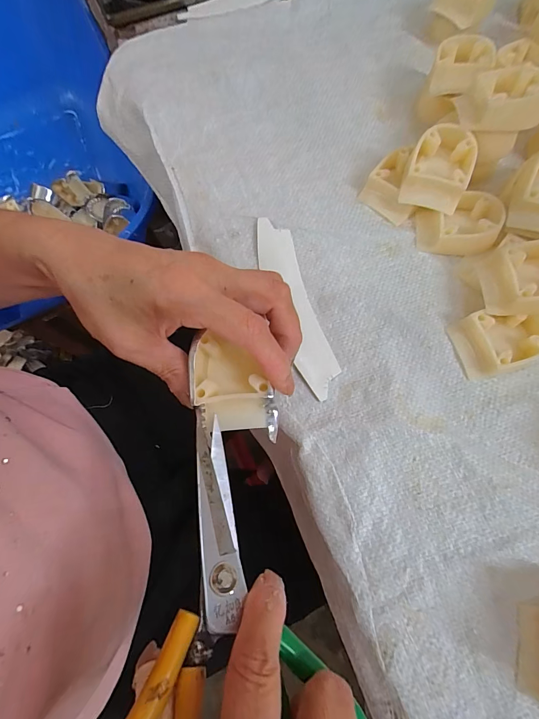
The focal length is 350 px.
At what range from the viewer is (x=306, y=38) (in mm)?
367

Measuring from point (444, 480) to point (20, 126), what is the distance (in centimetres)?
92.4

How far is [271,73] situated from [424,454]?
38.3 cm

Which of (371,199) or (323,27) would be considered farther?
(323,27)

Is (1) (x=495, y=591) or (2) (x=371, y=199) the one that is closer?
(1) (x=495, y=591)

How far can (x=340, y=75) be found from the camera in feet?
1.145

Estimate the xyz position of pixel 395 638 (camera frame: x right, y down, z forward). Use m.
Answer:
(0.077, 0.171, 0.211)

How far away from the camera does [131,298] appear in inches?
6.50

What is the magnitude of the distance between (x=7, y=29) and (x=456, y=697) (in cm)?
103.4

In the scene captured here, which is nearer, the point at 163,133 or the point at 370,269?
the point at 370,269

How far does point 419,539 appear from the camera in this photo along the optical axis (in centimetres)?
22.4

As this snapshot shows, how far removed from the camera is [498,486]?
23.0cm

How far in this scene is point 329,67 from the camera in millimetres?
353

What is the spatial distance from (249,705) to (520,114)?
38.0 centimetres

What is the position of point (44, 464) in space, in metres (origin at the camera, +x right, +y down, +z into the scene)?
(-0.142, 0.066, 0.217)

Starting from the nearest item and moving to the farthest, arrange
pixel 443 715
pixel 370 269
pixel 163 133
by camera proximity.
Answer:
pixel 443 715 < pixel 370 269 < pixel 163 133

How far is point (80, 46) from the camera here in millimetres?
577

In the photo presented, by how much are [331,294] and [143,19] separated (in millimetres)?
377

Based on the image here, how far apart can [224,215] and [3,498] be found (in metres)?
0.256

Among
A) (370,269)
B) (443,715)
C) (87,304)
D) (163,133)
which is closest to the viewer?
(87,304)

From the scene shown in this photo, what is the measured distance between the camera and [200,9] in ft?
1.242

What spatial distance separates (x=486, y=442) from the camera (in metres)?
0.241

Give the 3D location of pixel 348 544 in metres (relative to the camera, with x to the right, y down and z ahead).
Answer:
(0.052, 0.121, 0.226)
